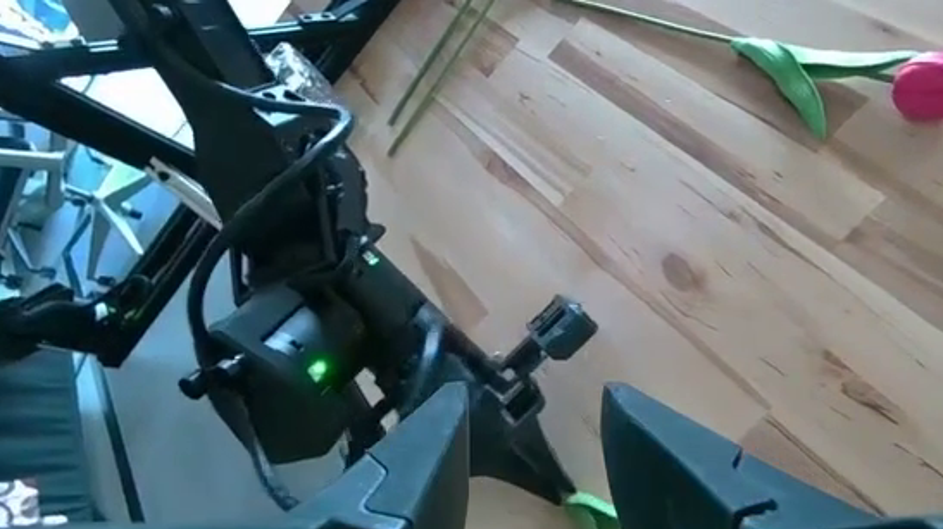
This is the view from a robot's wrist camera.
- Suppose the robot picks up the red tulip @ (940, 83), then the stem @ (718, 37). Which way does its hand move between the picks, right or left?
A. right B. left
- B
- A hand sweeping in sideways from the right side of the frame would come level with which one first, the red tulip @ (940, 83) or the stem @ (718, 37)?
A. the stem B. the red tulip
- B
